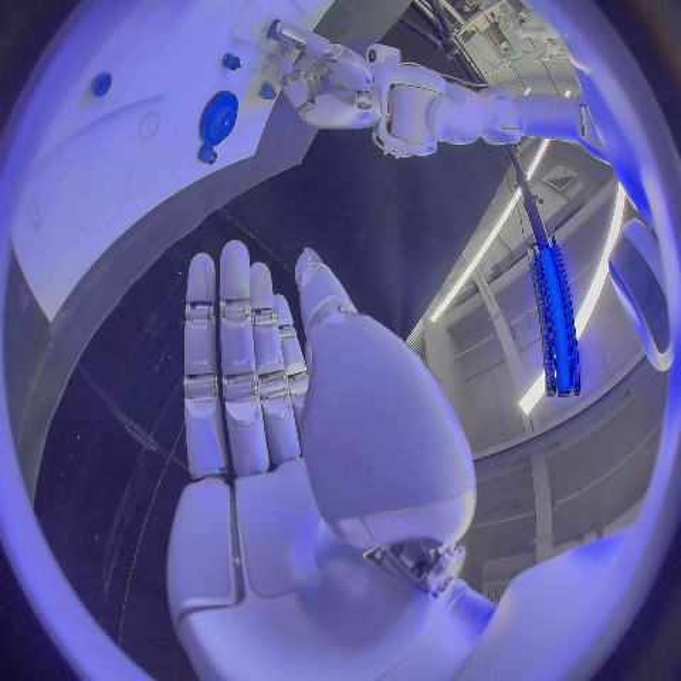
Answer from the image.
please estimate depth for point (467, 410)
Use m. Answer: Roughly 2.24m
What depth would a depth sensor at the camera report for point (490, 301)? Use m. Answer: Roughly 2.07m
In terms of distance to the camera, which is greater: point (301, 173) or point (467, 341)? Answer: Point (467, 341)
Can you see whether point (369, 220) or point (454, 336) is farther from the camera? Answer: Point (454, 336)
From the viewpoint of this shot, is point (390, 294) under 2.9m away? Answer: Yes
